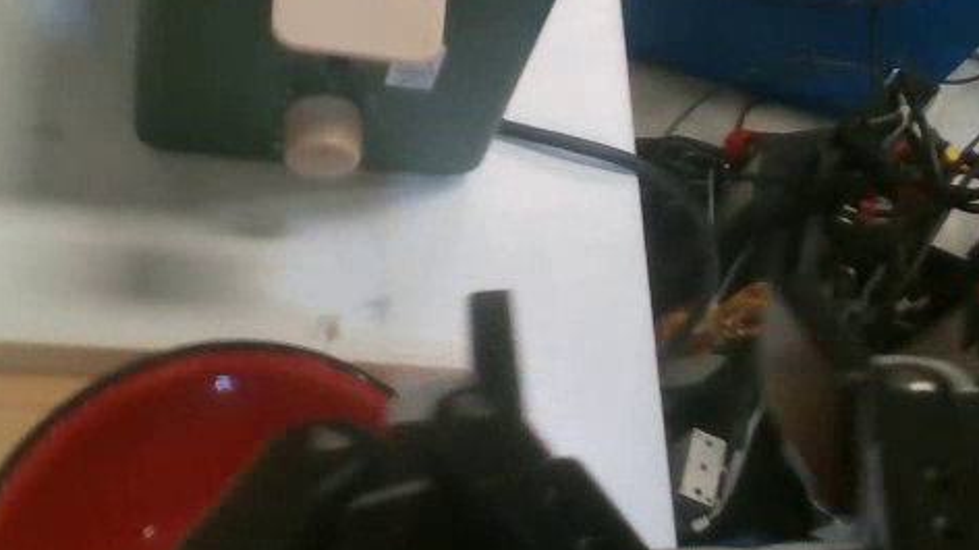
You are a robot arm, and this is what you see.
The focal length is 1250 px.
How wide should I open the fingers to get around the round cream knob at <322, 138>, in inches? 1.1 inches wide.
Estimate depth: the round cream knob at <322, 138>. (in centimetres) 43.1 centimetres.
